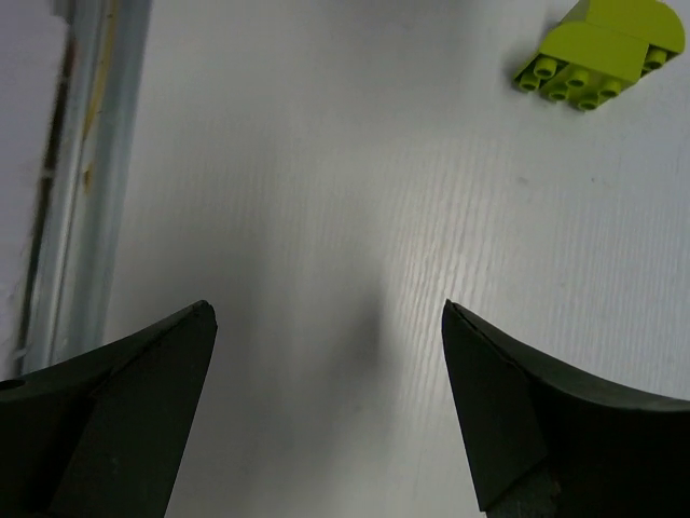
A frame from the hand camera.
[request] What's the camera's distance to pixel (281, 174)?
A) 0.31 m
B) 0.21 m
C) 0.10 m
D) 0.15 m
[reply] B
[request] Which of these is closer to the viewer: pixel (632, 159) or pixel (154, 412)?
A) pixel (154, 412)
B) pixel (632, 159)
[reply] A
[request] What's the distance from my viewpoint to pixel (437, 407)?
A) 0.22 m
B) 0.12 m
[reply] A
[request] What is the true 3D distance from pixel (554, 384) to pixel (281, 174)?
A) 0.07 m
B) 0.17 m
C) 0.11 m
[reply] B
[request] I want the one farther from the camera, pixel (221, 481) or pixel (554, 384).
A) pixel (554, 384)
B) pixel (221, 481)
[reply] B
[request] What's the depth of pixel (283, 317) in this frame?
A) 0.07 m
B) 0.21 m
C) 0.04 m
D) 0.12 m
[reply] B
